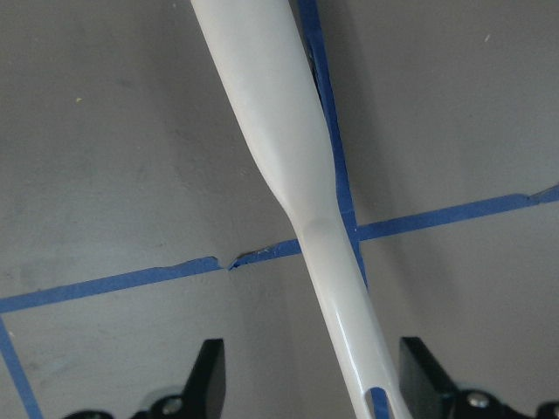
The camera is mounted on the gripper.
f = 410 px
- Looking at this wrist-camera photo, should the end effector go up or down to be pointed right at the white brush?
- up
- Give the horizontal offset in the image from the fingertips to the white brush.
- left 2.5 centimetres
